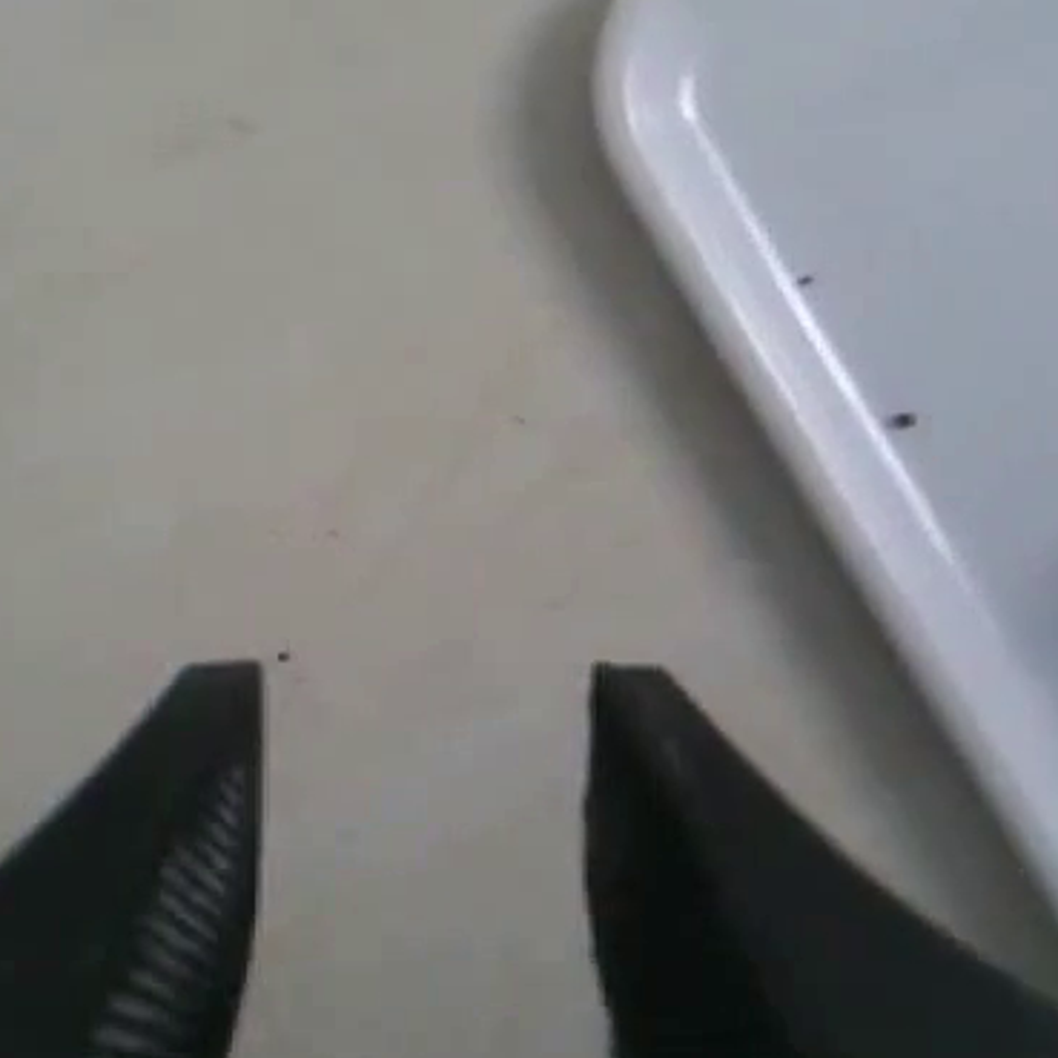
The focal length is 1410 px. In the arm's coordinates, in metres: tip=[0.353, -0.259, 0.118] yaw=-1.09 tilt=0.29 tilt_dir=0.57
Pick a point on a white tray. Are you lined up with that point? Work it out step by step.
White tray: pixel (990, 67)
Going straight down, the gripper lands at: (449, 512)
Error right in the picture ≈ 0.095 m
Error up in the picture ≈ 0.081 m
Picture right, in the arm's axes = (cos(yaw), sin(yaw)) = (cos(-1.09), sin(-1.09)) = (0.462, -0.887)
Picture up, in the arm's axes = (-sin(yaw), cos(yaw)) = (0.887, 0.462)
Move = error right × picture right + error up × picture up = 0.095 × (0.462, -0.887) + 0.081 × (0.887, 0.462) = (0.116, -0.047) m
Target = tip + move = (0.353, -0.259) + (0.116, -0.047) = (0.469, -0.306) m
Distance to move = √(0.116² + (-0.047)²) = 0.125 m
Lined up (within 0.02 m)? 0.125 ≥ 0.02, so no
